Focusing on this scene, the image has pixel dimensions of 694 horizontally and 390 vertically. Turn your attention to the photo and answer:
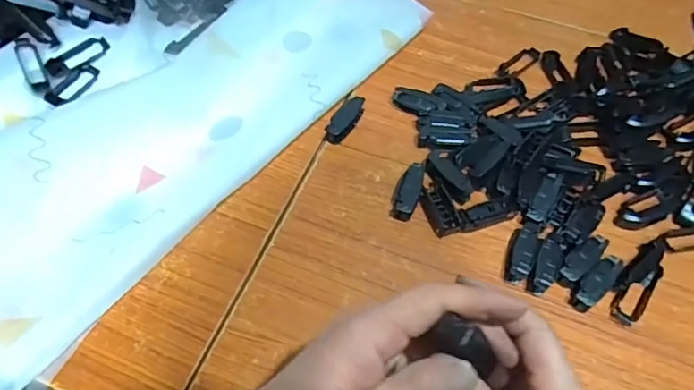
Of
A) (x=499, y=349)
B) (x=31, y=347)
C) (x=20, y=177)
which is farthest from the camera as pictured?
(x=20, y=177)

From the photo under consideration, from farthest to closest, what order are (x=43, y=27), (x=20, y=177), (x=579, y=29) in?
1. (x=579, y=29)
2. (x=43, y=27)
3. (x=20, y=177)

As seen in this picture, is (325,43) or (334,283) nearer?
(334,283)

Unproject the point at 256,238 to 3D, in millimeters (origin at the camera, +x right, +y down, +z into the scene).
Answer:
(-70, 34, 396)

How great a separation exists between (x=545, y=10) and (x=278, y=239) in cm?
38.4

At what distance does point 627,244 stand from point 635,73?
0.18 m

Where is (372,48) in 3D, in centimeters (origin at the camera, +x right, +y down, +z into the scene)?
(2.4, -13.8, 48.1)

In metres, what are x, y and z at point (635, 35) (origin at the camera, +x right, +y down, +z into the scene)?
(0.293, -0.162, 0.519)

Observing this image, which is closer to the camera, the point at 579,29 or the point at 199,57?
the point at 199,57

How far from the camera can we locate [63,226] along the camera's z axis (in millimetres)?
389

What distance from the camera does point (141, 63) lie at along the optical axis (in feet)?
1.58

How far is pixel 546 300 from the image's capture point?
0.38 m

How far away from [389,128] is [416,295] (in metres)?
0.24

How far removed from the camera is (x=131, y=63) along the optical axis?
1.568 feet

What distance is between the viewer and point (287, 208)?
16.17 inches

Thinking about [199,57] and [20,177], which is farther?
[199,57]

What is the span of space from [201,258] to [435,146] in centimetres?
21.1

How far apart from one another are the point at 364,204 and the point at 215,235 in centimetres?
12.1

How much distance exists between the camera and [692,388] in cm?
34.4

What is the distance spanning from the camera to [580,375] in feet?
1.15

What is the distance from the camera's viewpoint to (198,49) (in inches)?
17.91

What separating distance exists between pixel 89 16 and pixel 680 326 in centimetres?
55.7

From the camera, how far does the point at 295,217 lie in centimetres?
40.7
